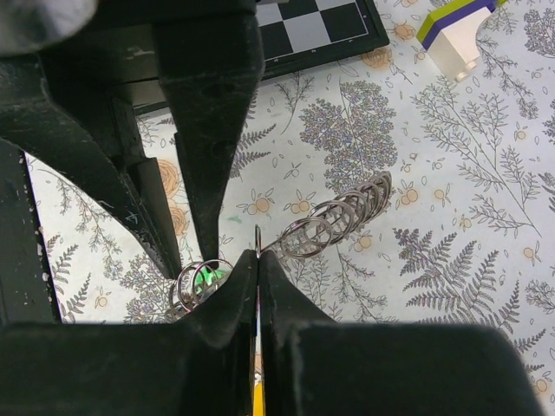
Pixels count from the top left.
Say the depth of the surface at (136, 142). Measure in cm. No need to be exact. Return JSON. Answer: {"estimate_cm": 14}
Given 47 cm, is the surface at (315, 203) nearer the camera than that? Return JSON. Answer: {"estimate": true}
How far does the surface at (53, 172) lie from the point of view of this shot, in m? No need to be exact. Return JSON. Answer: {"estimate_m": 0.34}
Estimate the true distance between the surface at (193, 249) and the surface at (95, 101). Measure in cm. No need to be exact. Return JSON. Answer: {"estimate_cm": 23}
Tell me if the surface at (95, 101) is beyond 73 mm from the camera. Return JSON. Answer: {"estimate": true}
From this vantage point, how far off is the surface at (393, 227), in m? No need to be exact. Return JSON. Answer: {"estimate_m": 0.33}
